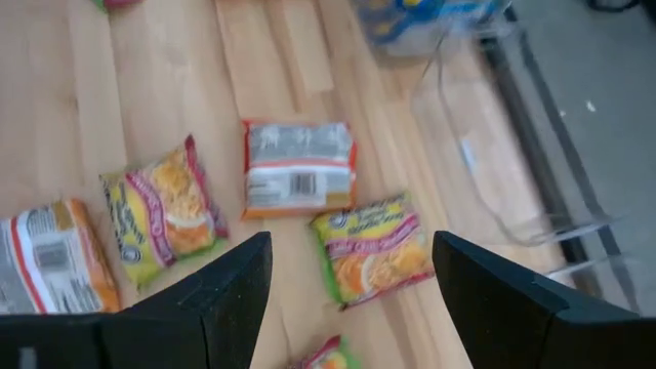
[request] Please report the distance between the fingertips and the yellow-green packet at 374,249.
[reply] Approximately 10.7 in.
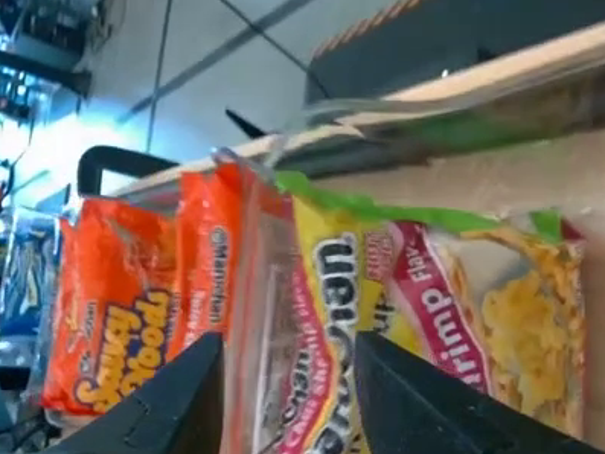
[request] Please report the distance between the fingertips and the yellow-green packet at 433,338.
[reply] Approximately 2.3 in.
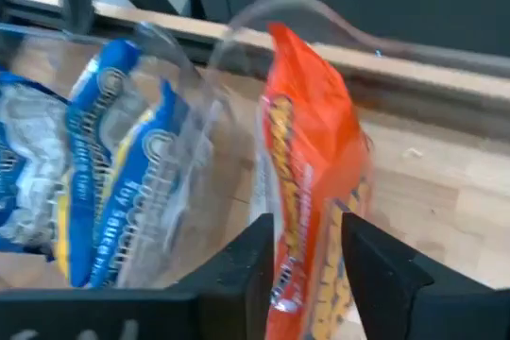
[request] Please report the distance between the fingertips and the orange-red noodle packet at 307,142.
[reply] Approximately 1.2 in.
